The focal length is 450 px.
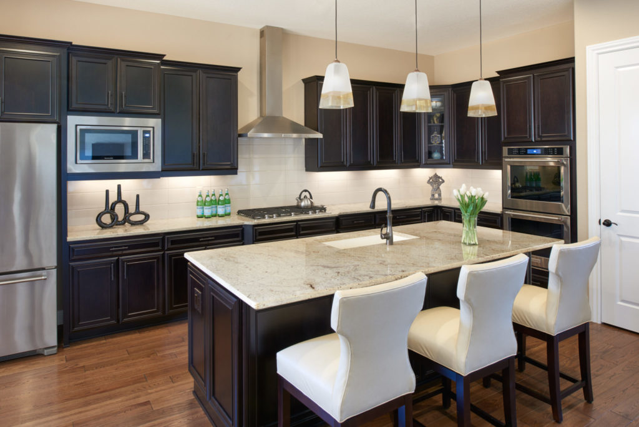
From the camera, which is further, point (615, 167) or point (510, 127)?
point (510, 127)

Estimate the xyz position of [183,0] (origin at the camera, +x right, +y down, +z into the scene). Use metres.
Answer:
(-1.28, -2.02, 4.28)

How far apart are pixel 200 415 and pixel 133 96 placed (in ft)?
9.26

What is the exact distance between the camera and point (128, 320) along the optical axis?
4.09 m

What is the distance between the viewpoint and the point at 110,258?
3959 millimetres

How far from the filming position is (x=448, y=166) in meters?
6.21

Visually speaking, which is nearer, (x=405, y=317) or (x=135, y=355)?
(x=405, y=317)

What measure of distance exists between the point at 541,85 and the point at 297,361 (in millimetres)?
4060

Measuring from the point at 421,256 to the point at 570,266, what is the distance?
81 cm

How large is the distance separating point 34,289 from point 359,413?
295 cm

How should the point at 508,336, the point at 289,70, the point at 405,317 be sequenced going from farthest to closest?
the point at 289,70
the point at 508,336
the point at 405,317

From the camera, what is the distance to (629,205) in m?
3.96

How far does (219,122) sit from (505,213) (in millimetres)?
3279

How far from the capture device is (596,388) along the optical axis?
3027 mm

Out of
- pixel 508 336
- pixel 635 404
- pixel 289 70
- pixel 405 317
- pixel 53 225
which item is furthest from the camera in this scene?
pixel 289 70

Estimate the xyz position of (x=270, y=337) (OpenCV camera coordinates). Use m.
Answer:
(-0.25, 0.62, 2.26)

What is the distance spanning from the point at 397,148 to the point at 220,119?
247 centimetres

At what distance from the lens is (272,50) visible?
5133 mm

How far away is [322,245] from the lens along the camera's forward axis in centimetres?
321

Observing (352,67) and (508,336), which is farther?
(352,67)

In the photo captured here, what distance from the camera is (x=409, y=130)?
613 cm

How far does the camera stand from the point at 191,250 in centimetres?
436

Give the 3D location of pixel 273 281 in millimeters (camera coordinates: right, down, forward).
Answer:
(-227, 338, 2234)
